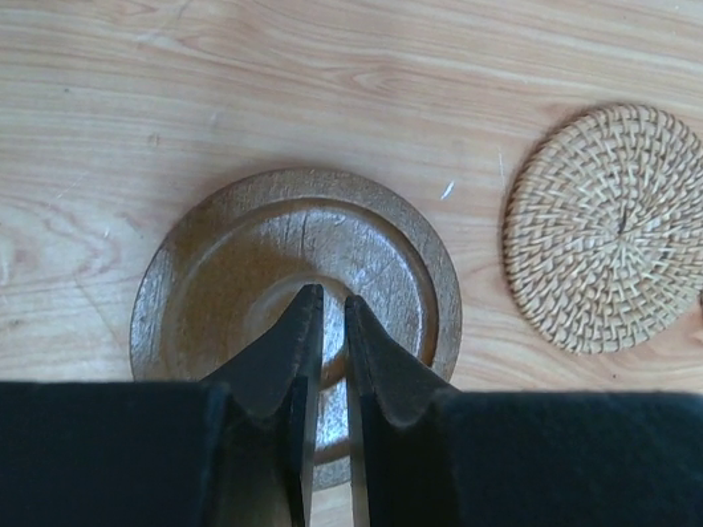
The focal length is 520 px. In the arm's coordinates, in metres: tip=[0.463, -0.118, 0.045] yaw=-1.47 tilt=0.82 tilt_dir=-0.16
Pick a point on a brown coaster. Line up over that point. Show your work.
Brown coaster: pixel (283, 230)
Spot straight below the gripper: (311, 285)
Offset right in the image ≈ -0.011 m
Offset up in the image ≈ 0.019 m
Image right, in the arm's axes = (cos(yaw), sin(yaw)) = (cos(-1.47), sin(-1.47)) = (0.101, -0.995)
Image up, in the arm's axes = (-sin(yaw), cos(yaw)) = (0.995, 0.101)
Move = offset right × image right + offset up × image up = -0.011 × (0.101, -0.995) + 0.019 × (0.995, 0.101) = (0.018, 0.013) m
Goal = tip + move = (0.463, -0.118) + (0.018, 0.013) = (0.481, -0.105) m
Length of the move = √(0.018² + 0.013²) = 0.022 m
Lined up before moving (within 0.02 m)? 0.022 ≥ 0.02, so no
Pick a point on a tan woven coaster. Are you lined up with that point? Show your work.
Tan woven coaster: pixel (613, 214)
Spot straight below the gripper: (311, 285)
Offset right in the image ≈ 0.121 m
Offset up in the image ≈ 0.025 m
Image right, in the arm's axes = (cos(yaw), sin(yaw)) = (cos(-1.47), sin(-1.47)) = (0.101, -0.995)
Image up, in the arm's axes = (-sin(yaw), cos(yaw)) = (0.995, 0.101)
Move = offset right × image right + offset up × image up = 0.121 × (0.101, -0.995) + 0.025 × (0.995, 0.101) = (0.037, -0.118) m
Goal = tip + move = (0.463, -0.118) + (0.037, -0.118) = (0.500, -0.236) m
Length of the move = √(0.037² + (-0.118)²) = 0.124 m
Lined up (within 0.02 m)? 0.124 ≥ 0.02, so no
